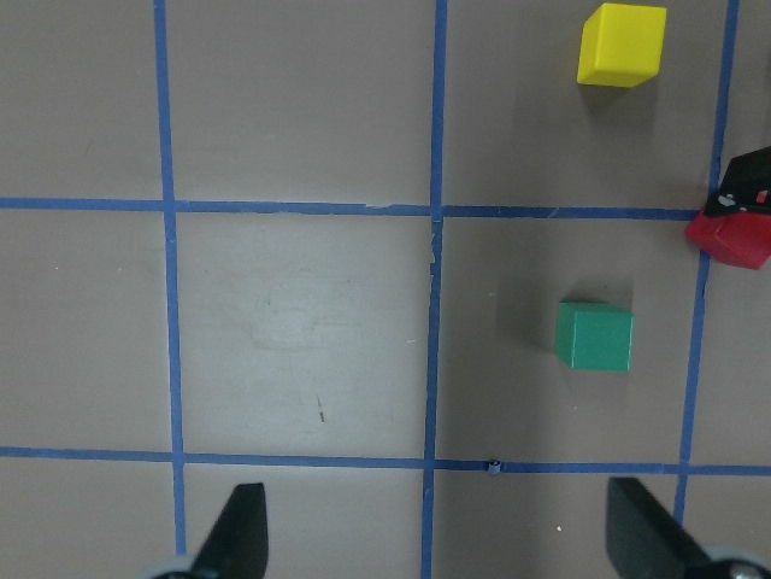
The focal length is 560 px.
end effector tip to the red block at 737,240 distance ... 0.403 m.
